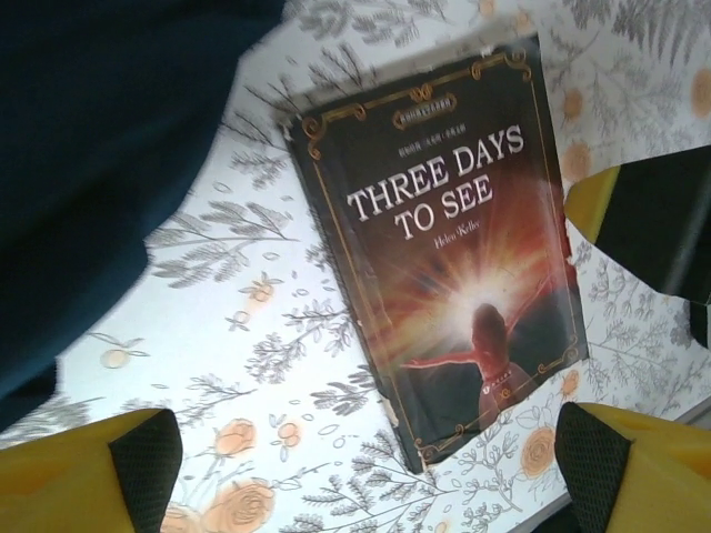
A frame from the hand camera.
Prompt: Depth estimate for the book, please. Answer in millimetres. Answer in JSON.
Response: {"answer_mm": 232}

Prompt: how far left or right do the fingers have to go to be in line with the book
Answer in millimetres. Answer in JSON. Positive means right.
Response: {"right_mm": 44}

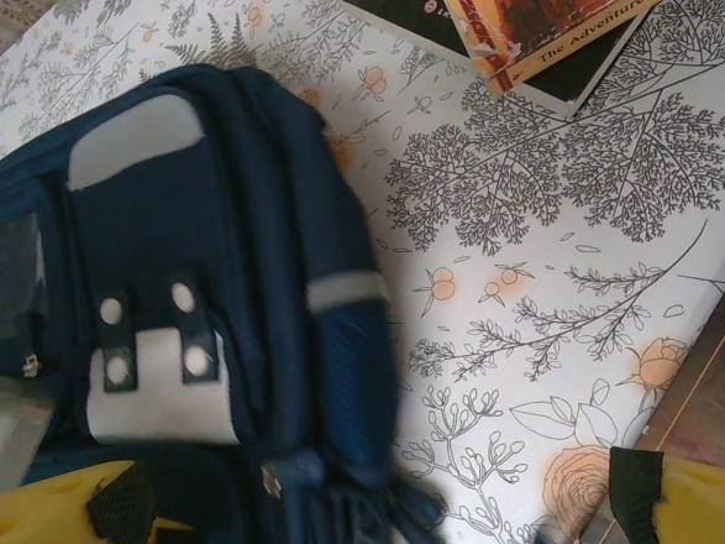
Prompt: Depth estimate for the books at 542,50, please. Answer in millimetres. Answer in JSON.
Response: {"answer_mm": 181}

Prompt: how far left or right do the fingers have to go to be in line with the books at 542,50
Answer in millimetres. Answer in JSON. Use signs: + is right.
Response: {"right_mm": 62}

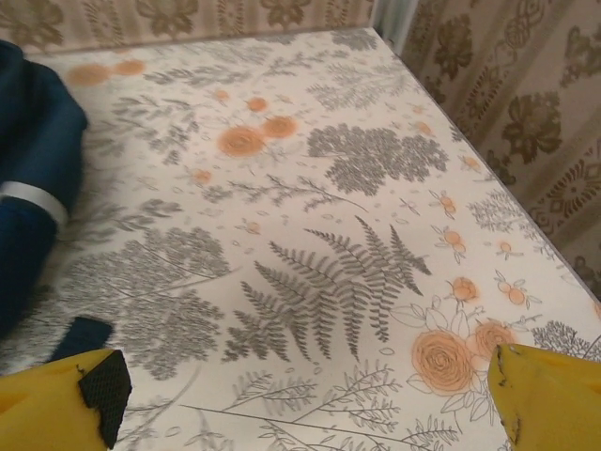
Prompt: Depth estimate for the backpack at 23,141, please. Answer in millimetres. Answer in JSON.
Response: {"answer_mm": 230}

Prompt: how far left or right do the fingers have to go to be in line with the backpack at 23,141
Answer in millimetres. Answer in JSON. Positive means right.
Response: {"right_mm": -177}

